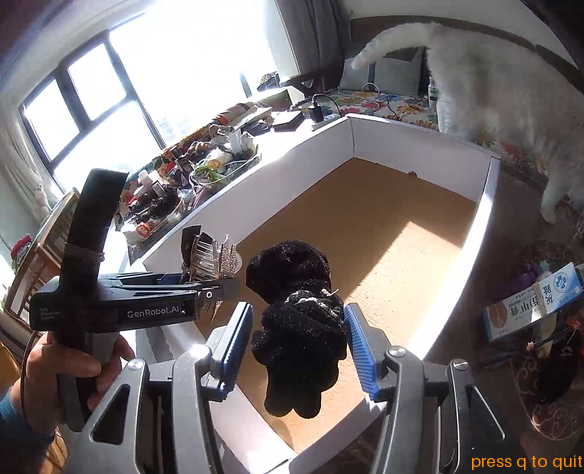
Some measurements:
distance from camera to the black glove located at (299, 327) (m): 0.109
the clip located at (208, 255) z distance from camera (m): 0.202
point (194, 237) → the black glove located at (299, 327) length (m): 0.140
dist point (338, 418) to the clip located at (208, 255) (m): 0.208
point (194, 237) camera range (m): 0.196
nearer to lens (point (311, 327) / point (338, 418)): point (311, 327)
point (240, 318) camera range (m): 0.105
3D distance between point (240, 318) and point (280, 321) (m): 0.021
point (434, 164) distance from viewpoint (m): 0.318
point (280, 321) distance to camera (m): 0.112
